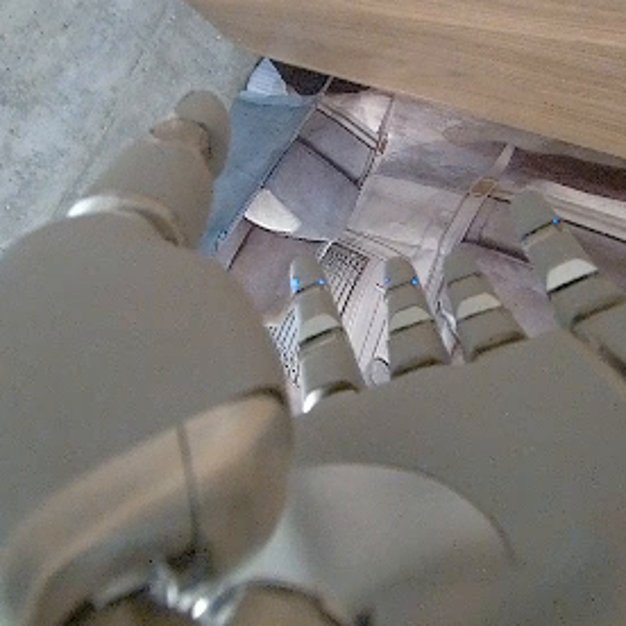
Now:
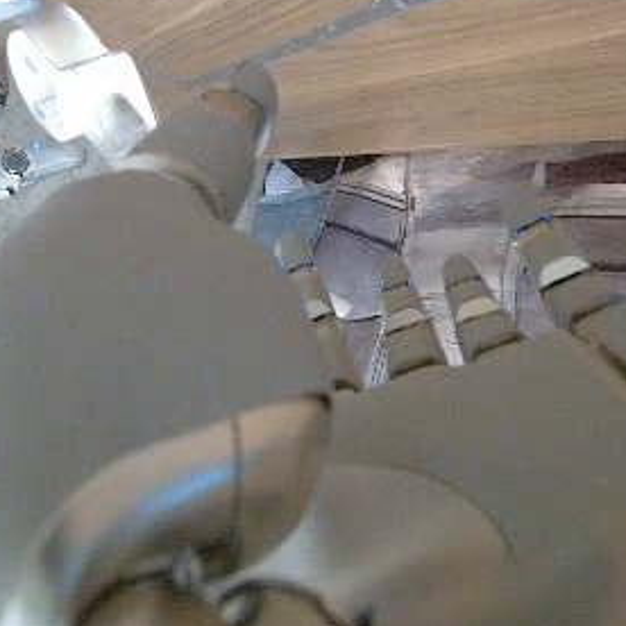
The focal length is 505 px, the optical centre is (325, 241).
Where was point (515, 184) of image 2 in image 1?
[481, 159]
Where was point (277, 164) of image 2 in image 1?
[267, 63]
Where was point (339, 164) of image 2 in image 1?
[325, 83]
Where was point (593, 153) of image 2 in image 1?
[559, 152]
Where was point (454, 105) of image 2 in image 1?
[446, 62]
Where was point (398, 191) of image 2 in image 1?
[373, 129]
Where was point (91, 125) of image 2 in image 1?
moved
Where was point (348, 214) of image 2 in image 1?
[320, 135]
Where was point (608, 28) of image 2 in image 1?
[601, 36]
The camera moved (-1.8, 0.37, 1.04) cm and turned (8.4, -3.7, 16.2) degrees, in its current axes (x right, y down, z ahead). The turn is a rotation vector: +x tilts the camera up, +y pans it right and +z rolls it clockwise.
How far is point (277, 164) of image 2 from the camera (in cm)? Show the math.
Same point in image 1: (267, 63)
Lens distortion: small, but non-square pixels can throw off triangulation
Estimated depth ≈ 97.9 cm
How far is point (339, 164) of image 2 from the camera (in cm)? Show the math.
Same point in image 1: (325, 83)
Lens distortion: small, but non-square pixels can throw off triangulation
Estimated depth ≈ 86.2 cm
